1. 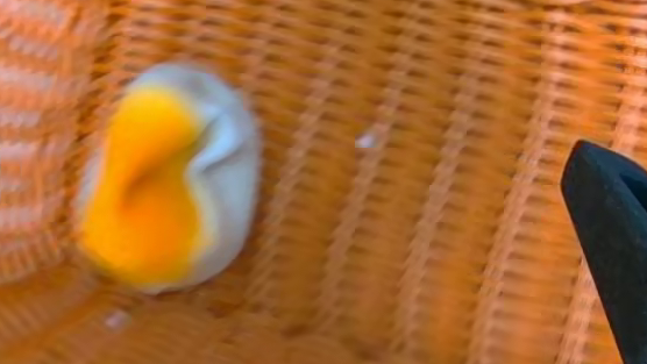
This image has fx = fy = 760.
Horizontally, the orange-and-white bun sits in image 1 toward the left.
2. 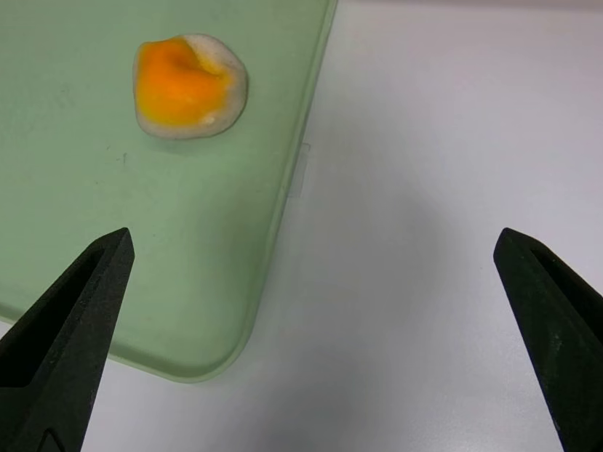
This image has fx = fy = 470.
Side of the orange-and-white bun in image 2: left.
